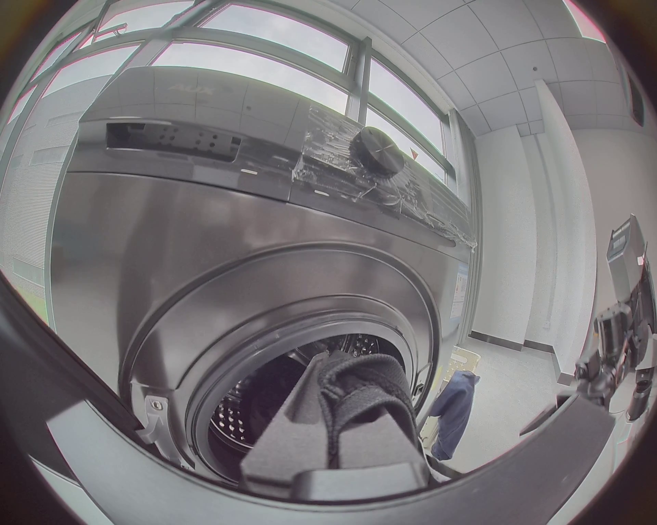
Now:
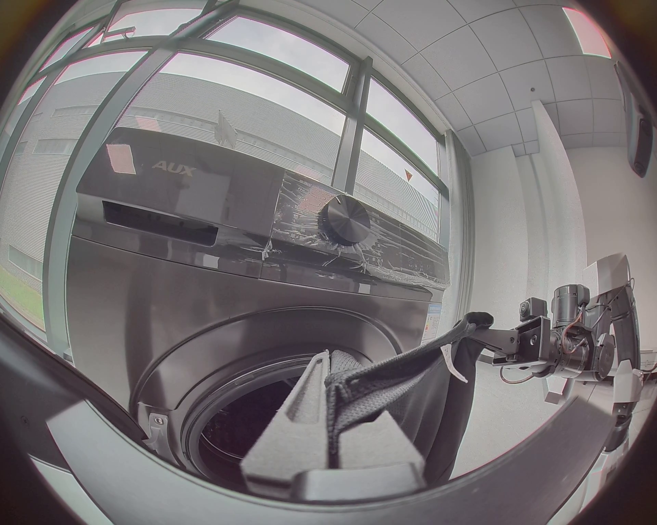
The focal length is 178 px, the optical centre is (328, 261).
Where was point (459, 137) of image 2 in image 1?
[462, 116]
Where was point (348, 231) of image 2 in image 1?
[384, 158]
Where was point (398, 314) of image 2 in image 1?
[433, 267]
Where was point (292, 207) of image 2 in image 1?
[323, 131]
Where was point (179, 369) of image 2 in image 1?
[184, 329]
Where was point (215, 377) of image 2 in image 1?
[229, 338]
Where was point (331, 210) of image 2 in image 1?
[364, 137]
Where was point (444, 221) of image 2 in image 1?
hidden
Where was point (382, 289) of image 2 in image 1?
[417, 235]
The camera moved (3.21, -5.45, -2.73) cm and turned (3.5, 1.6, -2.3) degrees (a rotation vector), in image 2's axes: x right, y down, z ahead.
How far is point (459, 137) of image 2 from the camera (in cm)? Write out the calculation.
Match in image 1: (462, 116)
Lens distortion: too large to triangulate
Depth ~ 185.4 cm
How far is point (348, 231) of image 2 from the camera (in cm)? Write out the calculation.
Match in image 1: (384, 158)
Lens distortion: too large to triangulate
Depth ~ 19.0 cm
